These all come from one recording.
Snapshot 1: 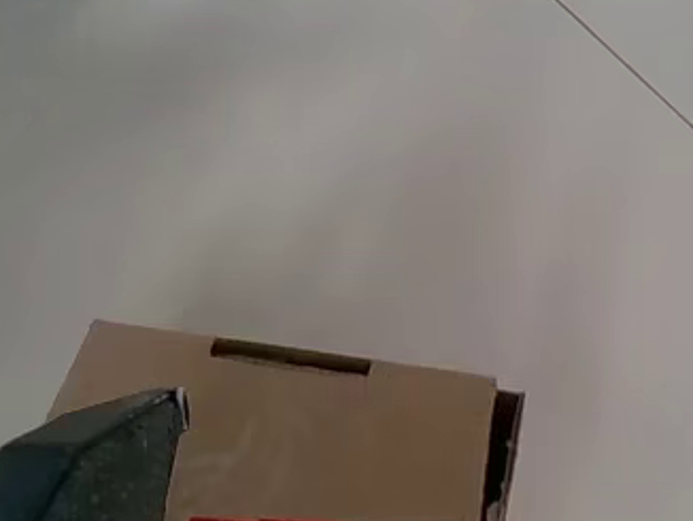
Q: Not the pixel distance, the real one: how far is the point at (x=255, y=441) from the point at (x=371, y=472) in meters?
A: 0.024
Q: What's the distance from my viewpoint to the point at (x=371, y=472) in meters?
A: 0.162
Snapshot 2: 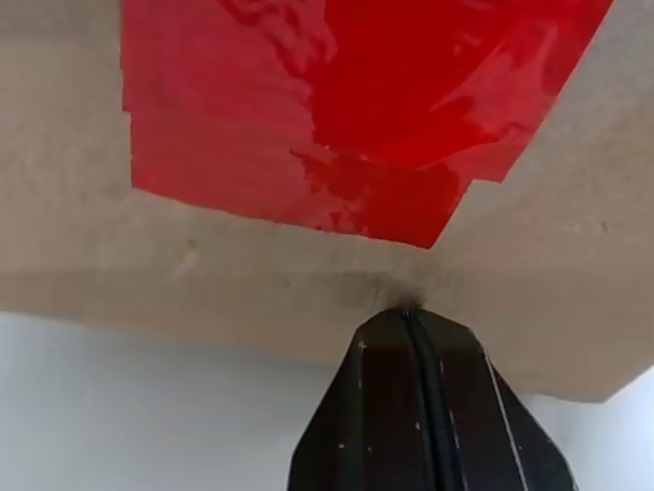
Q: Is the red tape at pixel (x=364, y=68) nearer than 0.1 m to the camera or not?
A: Yes.
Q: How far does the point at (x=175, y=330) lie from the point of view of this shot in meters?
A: 0.093
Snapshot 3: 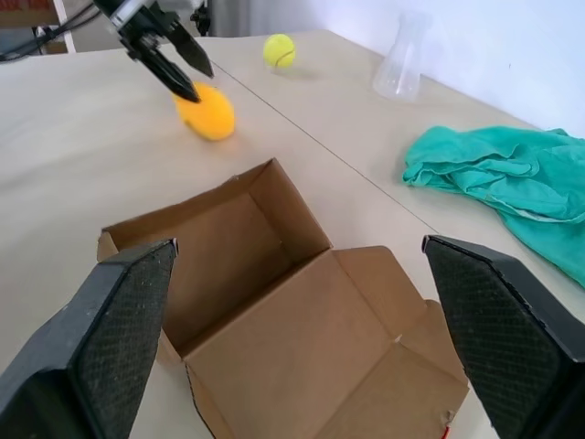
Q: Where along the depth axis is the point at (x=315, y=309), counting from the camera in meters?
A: 0.258
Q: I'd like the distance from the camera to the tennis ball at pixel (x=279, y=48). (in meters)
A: 0.619
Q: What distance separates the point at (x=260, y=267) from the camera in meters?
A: 0.308
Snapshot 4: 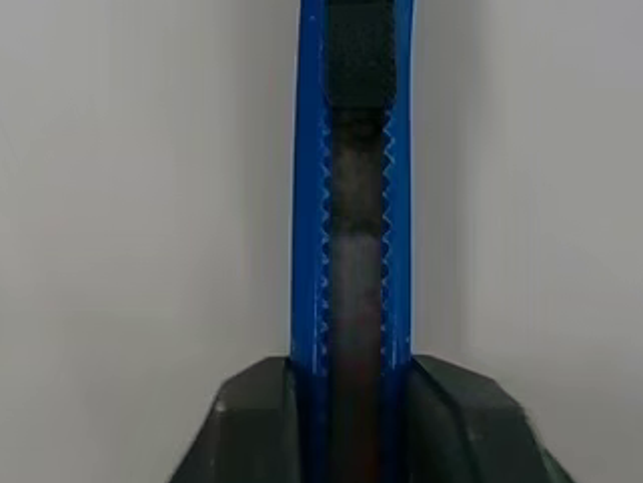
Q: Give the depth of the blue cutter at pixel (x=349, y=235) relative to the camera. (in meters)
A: 0.095
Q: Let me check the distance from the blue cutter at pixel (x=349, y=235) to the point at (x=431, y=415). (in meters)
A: 0.026
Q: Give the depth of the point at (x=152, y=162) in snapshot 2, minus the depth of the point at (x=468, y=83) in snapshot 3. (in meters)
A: -0.613
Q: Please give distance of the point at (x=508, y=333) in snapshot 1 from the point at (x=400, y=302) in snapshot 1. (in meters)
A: 0.036
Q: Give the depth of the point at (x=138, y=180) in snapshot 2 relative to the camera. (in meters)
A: 0.069
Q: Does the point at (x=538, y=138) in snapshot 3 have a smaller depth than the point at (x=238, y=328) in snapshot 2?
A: No.
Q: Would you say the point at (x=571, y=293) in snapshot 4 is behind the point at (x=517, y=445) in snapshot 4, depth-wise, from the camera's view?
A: Yes.
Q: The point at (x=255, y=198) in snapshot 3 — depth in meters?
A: 0.320
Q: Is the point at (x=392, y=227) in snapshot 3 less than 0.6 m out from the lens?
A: Yes.
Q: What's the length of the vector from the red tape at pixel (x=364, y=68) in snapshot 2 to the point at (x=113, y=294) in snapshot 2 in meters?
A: 0.051
